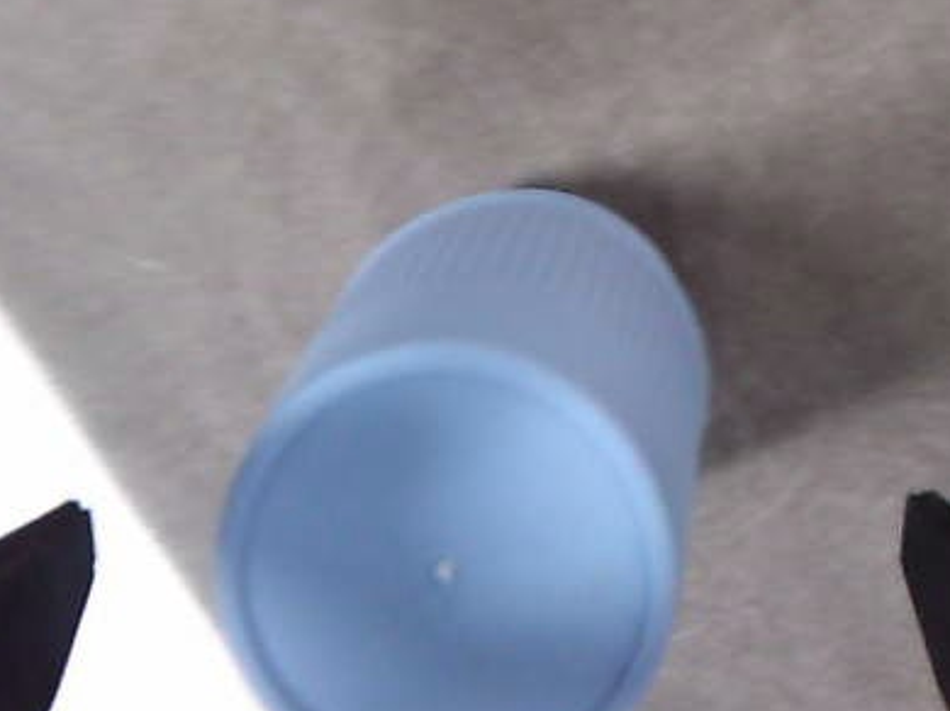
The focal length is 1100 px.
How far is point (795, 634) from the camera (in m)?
0.277
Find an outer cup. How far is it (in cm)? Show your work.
Position in the image: (459, 510)
Endpoints: (247, 456), (682, 528)
Apparent size = sqrt((682 - 247)^2 + (528 - 456)^2) = 441 px
Actual size ≈ 5.4 cm
Distance = focal length * actual size / apparent size = 1100 * 5.4 / 441 = 13.5 cm
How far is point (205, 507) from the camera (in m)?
0.291
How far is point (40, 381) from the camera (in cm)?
29.3
